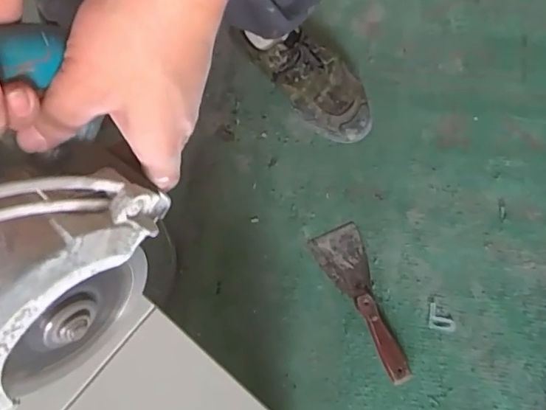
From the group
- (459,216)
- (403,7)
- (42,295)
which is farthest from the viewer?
(403,7)

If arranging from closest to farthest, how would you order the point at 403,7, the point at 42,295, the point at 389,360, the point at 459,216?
1. the point at 42,295
2. the point at 389,360
3. the point at 459,216
4. the point at 403,7

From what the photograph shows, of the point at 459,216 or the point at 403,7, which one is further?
the point at 403,7

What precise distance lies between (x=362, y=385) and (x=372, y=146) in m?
0.34

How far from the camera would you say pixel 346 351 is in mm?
661

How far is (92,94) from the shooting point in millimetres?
232

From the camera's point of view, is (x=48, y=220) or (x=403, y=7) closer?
(x=48, y=220)

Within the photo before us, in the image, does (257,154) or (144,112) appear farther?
(257,154)

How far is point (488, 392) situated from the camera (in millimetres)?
632

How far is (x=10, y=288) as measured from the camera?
0.22 m

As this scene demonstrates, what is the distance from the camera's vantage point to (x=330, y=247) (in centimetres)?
69.9

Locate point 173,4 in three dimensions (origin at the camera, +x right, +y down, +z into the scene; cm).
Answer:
(-4.3, -8.8, 21.4)

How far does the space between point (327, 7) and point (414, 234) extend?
396 mm

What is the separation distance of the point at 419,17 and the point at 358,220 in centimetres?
36.5

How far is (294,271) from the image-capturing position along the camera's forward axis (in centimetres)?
69.5

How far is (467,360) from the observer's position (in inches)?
25.36

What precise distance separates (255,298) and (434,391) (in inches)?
10.37

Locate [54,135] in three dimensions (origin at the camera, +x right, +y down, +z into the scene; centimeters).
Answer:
(-11.5, -3.7, 25.9)

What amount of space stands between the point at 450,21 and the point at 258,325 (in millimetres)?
569

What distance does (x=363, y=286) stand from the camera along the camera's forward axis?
67.3cm

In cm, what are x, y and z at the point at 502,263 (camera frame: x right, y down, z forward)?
(31.7, 8.1, 67.7)

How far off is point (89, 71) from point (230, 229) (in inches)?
19.59

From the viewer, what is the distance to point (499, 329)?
0.66m
